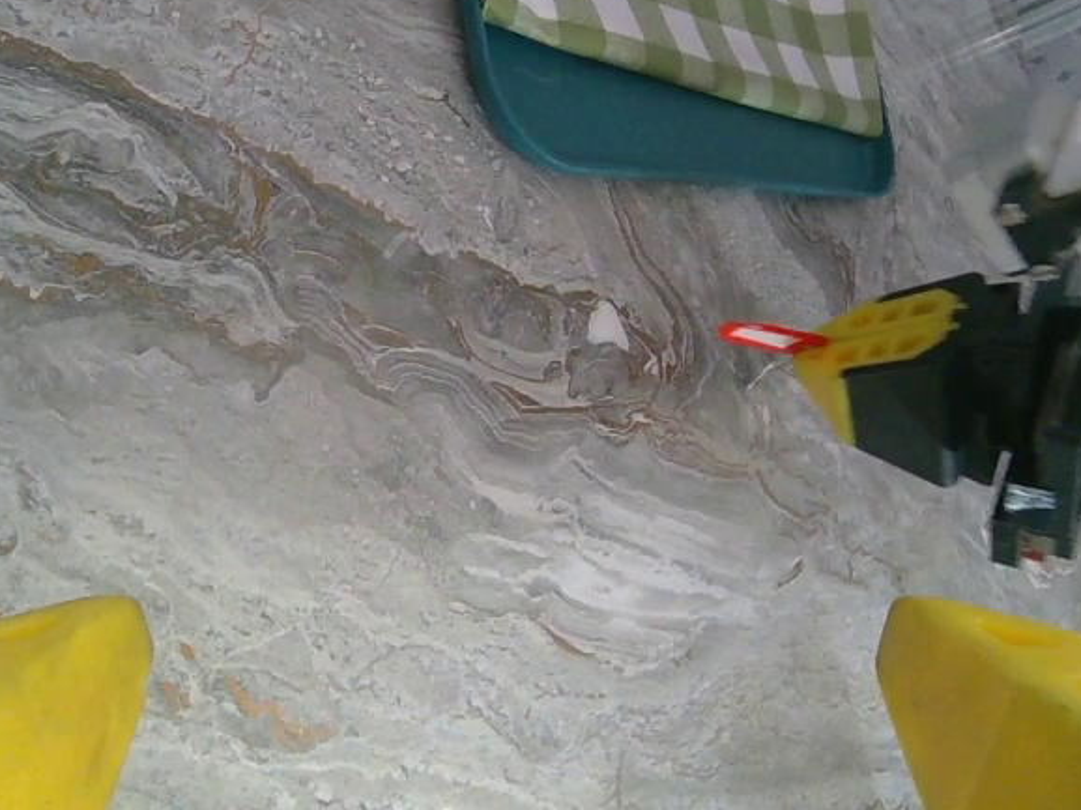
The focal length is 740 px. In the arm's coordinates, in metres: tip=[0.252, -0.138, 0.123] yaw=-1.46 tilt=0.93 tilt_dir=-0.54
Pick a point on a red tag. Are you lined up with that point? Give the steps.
Red tag: at (769, 337)
Where the gripper would land, going straight down: (227, 593)
Gap right in the picture ≈ 0.199 m
Gap up in the picture ≈ 0.093 m
Picture right, in the arm's axes = (cos(yaw), sin(yaw)) = (cos(-1.46), sin(-1.46)) = (0.111, -0.994)
Picture up, in the arm's axes = (-sin(yaw), cos(yaw)) = (0.994, 0.111)
Move = gap right × picture right + gap up × picture up = 0.199 × (0.111, -0.994) + 0.093 × (0.994, 0.111) = (0.115, -0.187) m
New position = tip + move = (0.252, -0.138) + (0.115, -0.187) = (0.367, -0.325) m
Distance to move = √(0.115² + (-0.187)²) = 0.220 m
Lined up (within 0.02 m)? 0.220 ≥ 0.02, so no
